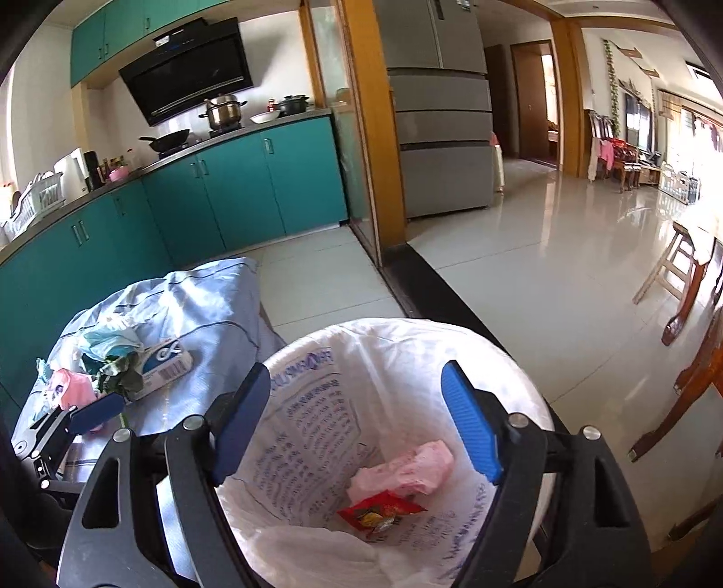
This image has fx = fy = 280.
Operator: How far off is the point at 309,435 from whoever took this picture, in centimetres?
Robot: 29.1 centimetres.
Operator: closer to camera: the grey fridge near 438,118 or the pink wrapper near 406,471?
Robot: The pink wrapper.
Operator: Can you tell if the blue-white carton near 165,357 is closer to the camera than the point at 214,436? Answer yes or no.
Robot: No.
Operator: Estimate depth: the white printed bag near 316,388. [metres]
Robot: 0.302 metres.
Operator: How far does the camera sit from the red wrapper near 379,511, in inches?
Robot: 10.0 inches.
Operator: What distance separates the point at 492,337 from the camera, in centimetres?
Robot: 86.9 centimetres.
